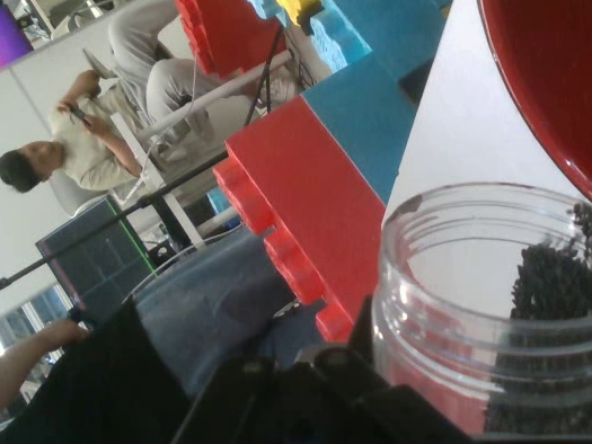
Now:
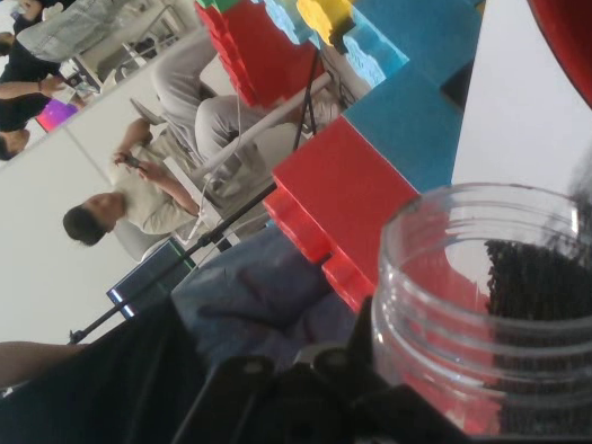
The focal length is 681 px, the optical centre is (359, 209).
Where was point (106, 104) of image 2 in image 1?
[56, 50]
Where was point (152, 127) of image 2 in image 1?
[102, 81]
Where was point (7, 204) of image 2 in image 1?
out of view
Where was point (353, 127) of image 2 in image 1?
[310, 109]
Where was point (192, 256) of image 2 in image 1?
[128, 216]
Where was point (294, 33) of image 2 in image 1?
[262, 7]
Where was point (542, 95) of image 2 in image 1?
[490, 102]
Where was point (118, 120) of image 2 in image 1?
[67, 68]
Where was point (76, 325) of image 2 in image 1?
[1, 271]
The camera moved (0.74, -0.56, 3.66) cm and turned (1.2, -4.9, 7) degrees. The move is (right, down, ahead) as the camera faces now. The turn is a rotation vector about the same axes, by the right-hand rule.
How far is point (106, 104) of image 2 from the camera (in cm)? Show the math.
Match in image 1: (56, 50)
Lens distortion: small
Corrected for the turn = (56, 50) rotated by (-1.2, 4.9, -7) degrees = (109, 103)
Parallax in x = 109 − 106 = 3 px, too small to triangulate
Depth by eye ≈ 318.9 cm
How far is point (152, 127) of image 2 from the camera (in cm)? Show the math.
Match in image 1: (102, 81)
Lens distortion: small
Corrected for the turn = (102, 81) rotated by (-1.2, 4.9, -7) degrees = (155, 127)
Parallax in x = 155 − 152 = 3 px, too small to triangulate
Depth by eye ≈ 296.0 cm
